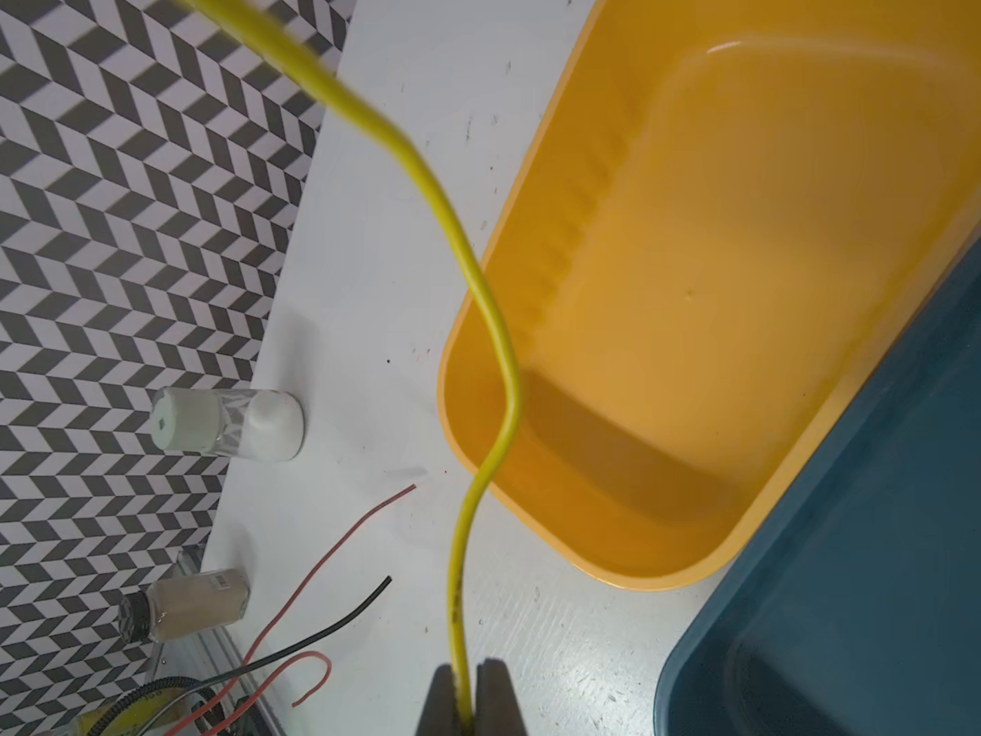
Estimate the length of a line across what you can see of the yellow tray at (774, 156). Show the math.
Physical span ~ 17.0 cm
Edge pixels: (556, 95), (896, 335)
Span in the image = sqrt((896 - 556)**2 + (335 - 95)**2) = 416 px
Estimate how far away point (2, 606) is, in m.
0.511
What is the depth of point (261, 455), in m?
0.431
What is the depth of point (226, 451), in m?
0.403
